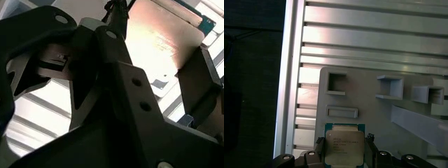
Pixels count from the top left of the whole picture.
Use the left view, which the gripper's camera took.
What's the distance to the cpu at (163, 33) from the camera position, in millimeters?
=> 144
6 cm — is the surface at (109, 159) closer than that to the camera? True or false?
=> false
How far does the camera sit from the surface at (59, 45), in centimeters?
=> 10.7
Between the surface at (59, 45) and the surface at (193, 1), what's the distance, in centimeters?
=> 17.2
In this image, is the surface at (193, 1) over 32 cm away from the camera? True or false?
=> false
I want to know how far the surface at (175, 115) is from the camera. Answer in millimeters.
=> 325
